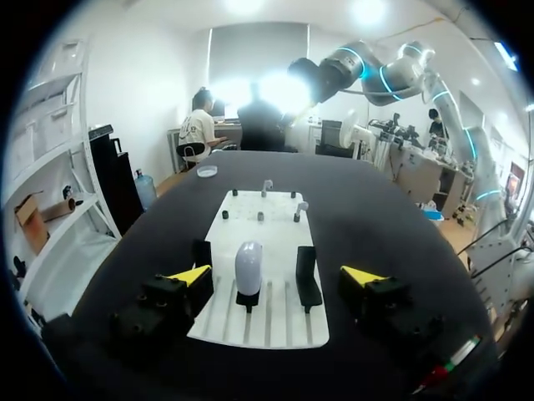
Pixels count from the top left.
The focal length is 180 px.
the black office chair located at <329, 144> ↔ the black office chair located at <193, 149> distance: 1377 mm
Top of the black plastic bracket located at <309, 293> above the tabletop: 44 mm
